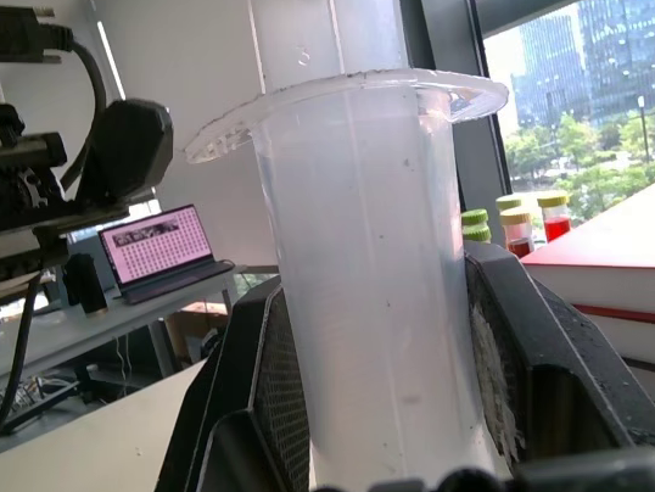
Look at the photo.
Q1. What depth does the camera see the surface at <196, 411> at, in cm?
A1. ~6.5 cm

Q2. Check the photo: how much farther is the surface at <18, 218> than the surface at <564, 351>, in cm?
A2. ~8.8 cm

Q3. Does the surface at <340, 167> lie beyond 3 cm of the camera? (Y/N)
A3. Y

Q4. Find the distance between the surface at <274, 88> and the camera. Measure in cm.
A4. ~8.2 cm

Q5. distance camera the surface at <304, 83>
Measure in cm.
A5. ~7.2 cm

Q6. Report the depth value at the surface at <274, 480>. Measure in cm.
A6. ~6.7 cm

